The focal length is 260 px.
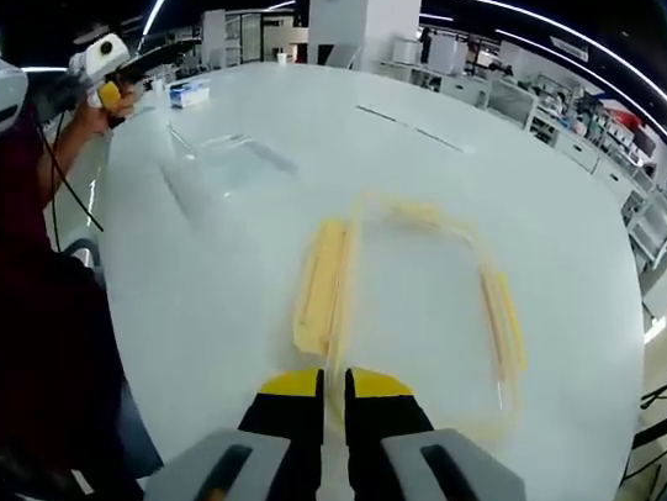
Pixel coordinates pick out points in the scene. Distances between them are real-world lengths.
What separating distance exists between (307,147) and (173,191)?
0.696 feet

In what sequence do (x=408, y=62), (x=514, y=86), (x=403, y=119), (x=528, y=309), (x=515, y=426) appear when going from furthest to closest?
(x=408, y=62)
(x=514, y=86)
(x=403, y=119)
(x=528, y=309)
(x=515, y=426)

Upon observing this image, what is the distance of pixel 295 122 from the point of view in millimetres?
469

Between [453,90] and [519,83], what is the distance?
12.334 ft

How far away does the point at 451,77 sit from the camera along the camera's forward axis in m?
1.894

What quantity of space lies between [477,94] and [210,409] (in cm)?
261.8

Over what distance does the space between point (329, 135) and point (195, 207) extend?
264mm

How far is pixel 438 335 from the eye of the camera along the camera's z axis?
179 mm

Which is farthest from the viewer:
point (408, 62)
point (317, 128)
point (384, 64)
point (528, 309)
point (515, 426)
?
point (384, 64)

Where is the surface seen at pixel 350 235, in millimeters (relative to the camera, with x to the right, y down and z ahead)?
(17, -15, 249)

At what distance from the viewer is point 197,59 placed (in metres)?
4.201

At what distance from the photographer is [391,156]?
380 mm

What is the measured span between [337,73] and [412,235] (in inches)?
44.46

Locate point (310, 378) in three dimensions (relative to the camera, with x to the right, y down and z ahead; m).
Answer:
(-0.010, 0.052, 0.098)

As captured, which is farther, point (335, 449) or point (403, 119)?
point (403, 119)

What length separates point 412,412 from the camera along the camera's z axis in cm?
7.3

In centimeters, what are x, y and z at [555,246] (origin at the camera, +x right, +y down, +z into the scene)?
(30.4, -0.8, 26.1)

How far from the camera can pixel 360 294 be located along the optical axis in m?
0.203

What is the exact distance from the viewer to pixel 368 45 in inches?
93.28

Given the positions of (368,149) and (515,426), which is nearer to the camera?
(515,426)

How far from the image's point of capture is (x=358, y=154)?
0.374 meters

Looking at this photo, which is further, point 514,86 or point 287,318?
point 514,86

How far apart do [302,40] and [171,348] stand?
14.787 ft
